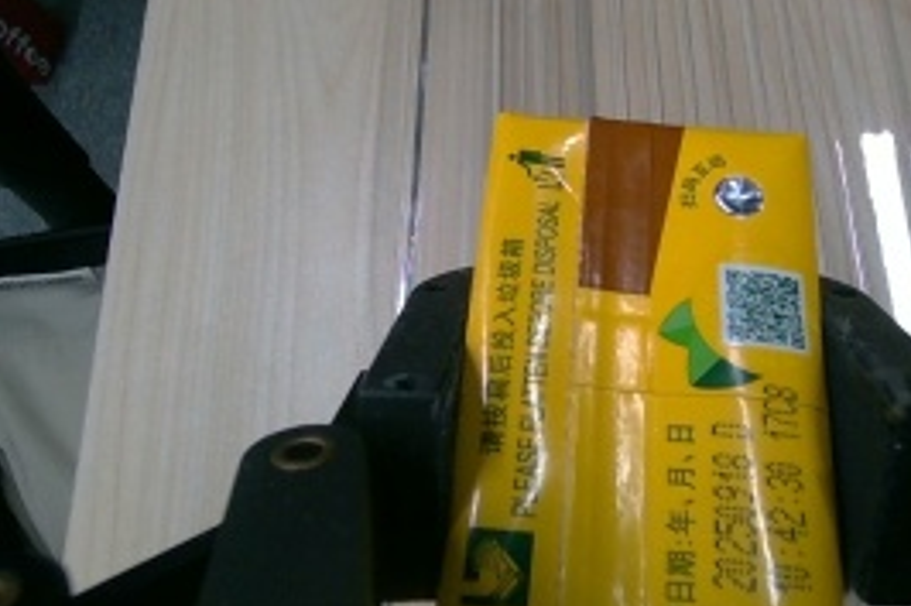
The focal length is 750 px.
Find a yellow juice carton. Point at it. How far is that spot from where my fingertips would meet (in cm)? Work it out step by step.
Where the fingertips would meet: pixel (616, 313), depth ≈ 11.2 cm
Yellow juice carton: pixel (638, 203), depth ≈ 8.8 cm
Forward = object depth - fingertip depth = 8.8 - 11.2 = -2.4 cm
Right of the fingertips ≈ 0.1 cm
Down from the fingertips ≈ -1.4 cm
Straight-line distance = √(forward² + right² + down²) = √((-2.4)² + 0.1² + (-1.4)²) = 2.8 cm
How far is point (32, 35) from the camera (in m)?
1.039
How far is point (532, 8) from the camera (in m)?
0.243
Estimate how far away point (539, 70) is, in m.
0.234
